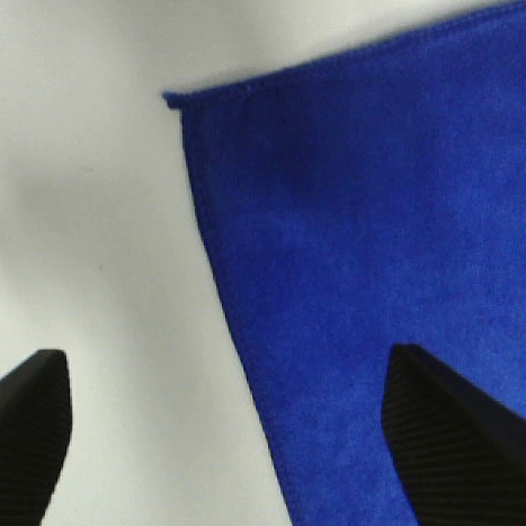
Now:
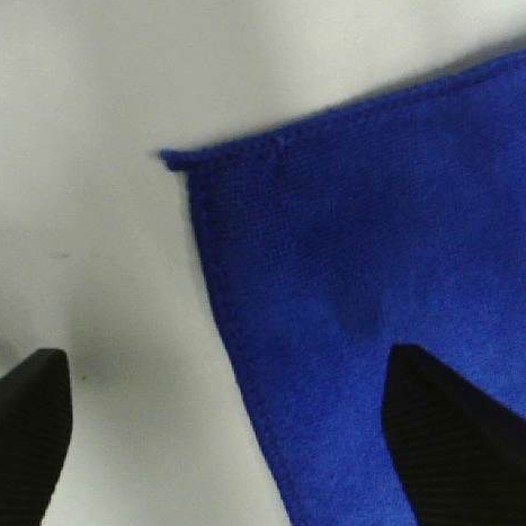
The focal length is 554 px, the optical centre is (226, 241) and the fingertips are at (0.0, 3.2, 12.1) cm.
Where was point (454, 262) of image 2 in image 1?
[377, 192]
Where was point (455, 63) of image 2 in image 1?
[376, 38]
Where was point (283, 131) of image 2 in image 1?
[250, 81]
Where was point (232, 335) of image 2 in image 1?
[211, 240]
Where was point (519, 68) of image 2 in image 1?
[423, 42]
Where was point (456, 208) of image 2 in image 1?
[379, 150]
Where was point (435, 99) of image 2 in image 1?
[361, 63]
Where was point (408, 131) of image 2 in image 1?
[342, 87]
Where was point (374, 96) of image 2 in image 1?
[317, 59]
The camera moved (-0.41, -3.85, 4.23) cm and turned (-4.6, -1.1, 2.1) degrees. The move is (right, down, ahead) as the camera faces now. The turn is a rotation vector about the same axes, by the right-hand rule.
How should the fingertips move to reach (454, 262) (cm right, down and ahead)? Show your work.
Same point in image 1: (377, 192)
Lens distortion: small
Without the rotation = (377, 192) rotated by (4.6, 1.1, -2.1) degrees = (387, 141)
Shift in y = 141 − 262 = -121 px
Pixels from centre = 141 − 241 = -100 px
Depth = (focal length × move down − pixels from centre × move ahead) ÷ shift = (554 × (-3.85) − (-100) × 4.23) ÷ (-121) = (-2132.9 − (-423)) ÷ (-121) = -1709.9 ÷ (-121) = 14.1 cm
Right of the camera = (x − centre x) × depth ÷ focal length = (454 − 226) × 14.1 ÷ 554 = 5.8 cm
Down from the camera = (y − centre y) × depth ÷ focal length = (262 − 241) × 14.1 ÷ 554 = 0.5 cm
From the fingertips = (right, down, depth) − fingertips = (5.8, 0.5, 14.1) − (0.0, 3.2, 12.1) = (5.8, -2.7, 2.0) cm
If I closed now, would that point be between the fingertips? no
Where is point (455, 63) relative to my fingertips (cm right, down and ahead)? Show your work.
Same point in image 1: (376, 38)
Lens distortion: small
Without the rotation = (376, 38) rotated by (4.6, 1.1, -2.1) degrees = (384, -21)
Shift in y = -21 − 63 = -84 px
Pixels from centre = -21 − 241 = -262 px
Depth = (focal length × move down − pixels from centre × move ahead) ÷ shift = (554 × (-3.85) − (-262) × 4.23) ÷ (-84) = (-2132.9 − (-1108.26)) ÷ (-84) = -1024.64 ÷ (-84) = 12.2 cm
Right of the camera = (x − centre x) × depth ÷ focal length = (455 − 226) × 12.2 ÷ 554 = 5.0 cm
Down from the camera = (y − centre y) × depth ÷ focal length = (63 − 241) × 12.2 ÷ 554 = -3.9 cm
From the fingertips = (right, down, depth) − fingertips = (5.0, -3.9, 12.2) − (0.0, 3.2, 12.1) = (5.0, -7.1, 0.1) cm
If I closed now, would that point be between the fingertips? no
